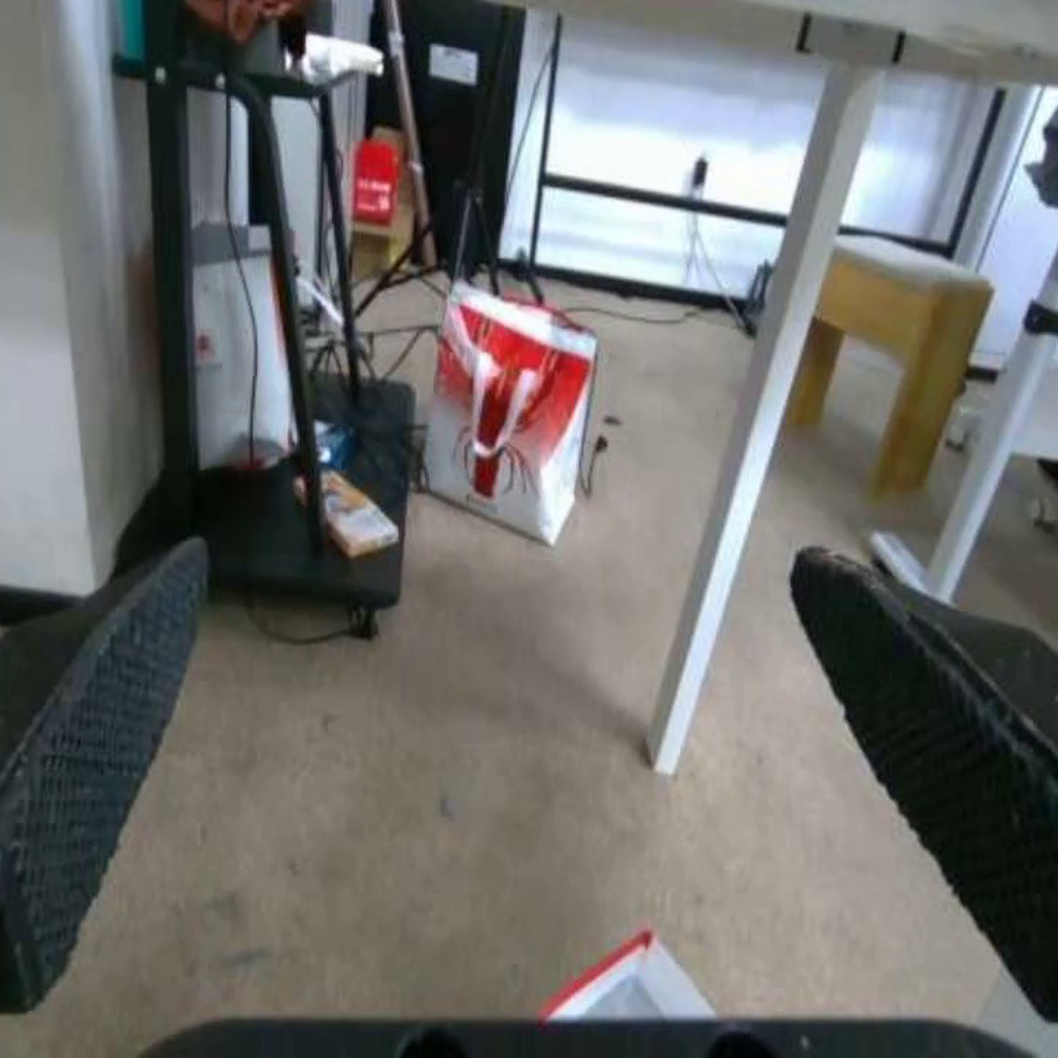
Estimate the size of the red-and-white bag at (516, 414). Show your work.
Physical size: about 28.6 cm
Endpoints: (433, 402), (584, 424)
Size in pixels = sqrt((584 - 433)^2 + (424 - 402)^2) = 153 px
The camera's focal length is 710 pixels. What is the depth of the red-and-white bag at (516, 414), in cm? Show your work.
Depth = focal length * physical size / size in pixels = 710 * 28.6 / 153 = 132.7 cm
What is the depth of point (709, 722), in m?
1.054
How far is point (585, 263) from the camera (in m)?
2.846
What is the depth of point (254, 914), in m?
0.739
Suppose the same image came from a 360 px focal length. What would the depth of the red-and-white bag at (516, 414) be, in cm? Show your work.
Depth = focal length * physical size / size in pixels = 360 * 28.6 / 153 = 67.3 cm
